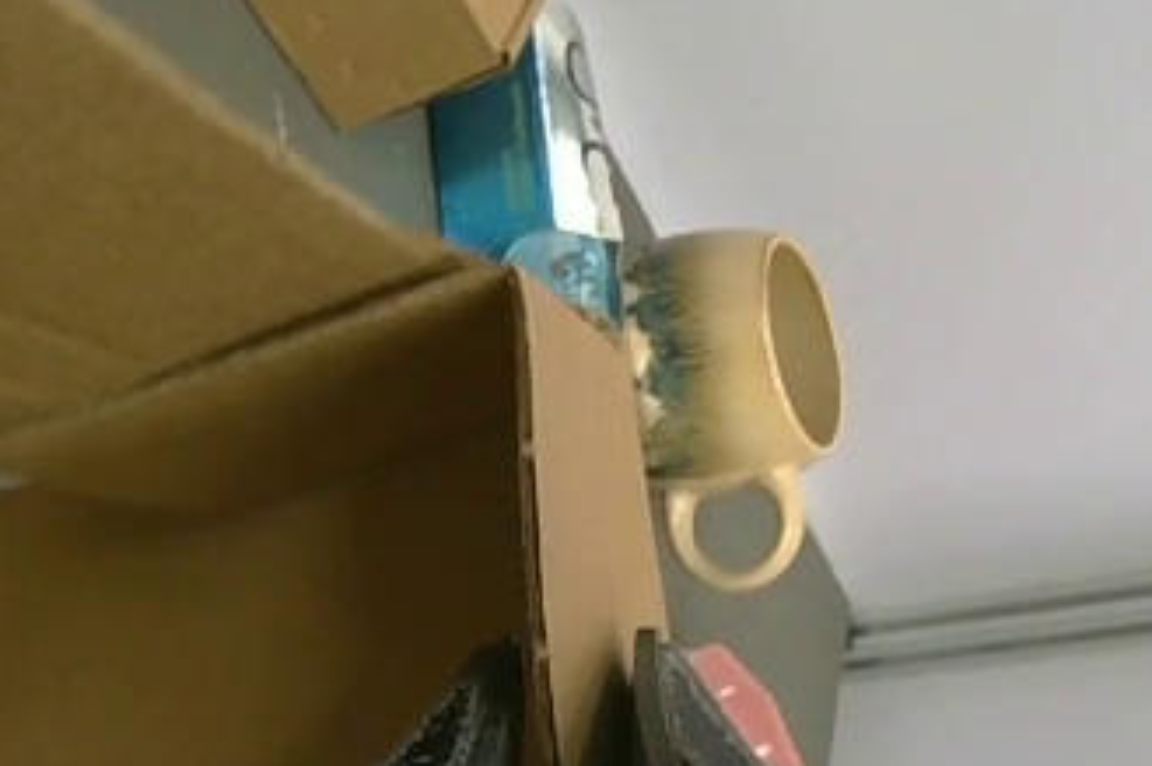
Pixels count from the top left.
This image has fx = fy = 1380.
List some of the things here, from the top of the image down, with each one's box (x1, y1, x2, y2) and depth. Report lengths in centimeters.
- blue box: [431, 3, 623, 259], 46.8 cm
- beige mug: [623, 231, 844, 591], 48.6 cm

